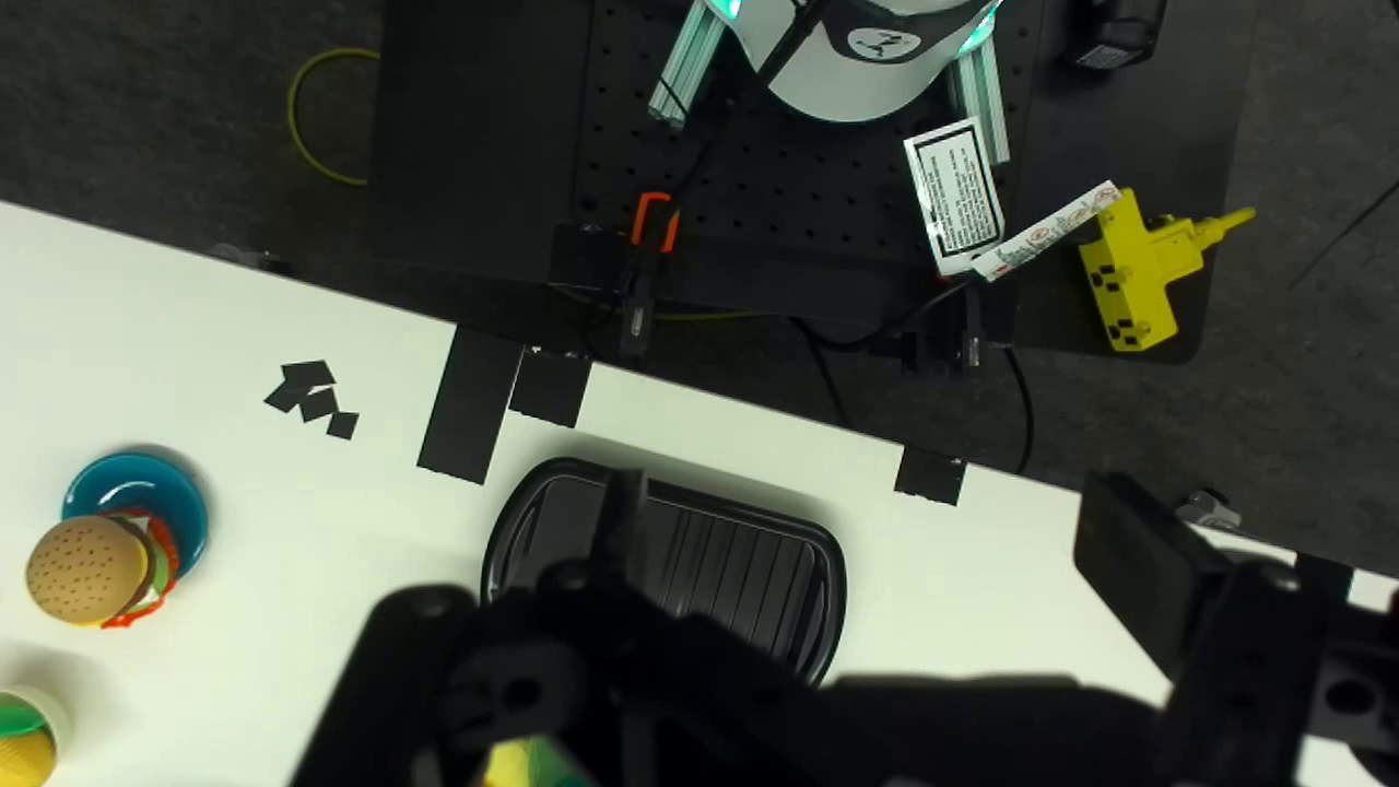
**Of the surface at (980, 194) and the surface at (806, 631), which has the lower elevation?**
surface at (806, 631)

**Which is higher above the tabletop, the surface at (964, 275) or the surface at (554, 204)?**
surface at (964, 275)

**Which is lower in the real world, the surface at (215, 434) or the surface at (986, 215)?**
surface at (215, 434)

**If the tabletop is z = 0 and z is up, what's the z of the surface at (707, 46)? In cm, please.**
2.8

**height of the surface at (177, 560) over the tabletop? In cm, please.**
2.2

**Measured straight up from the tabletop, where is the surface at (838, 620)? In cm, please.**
2.3

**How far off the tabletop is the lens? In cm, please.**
57.9

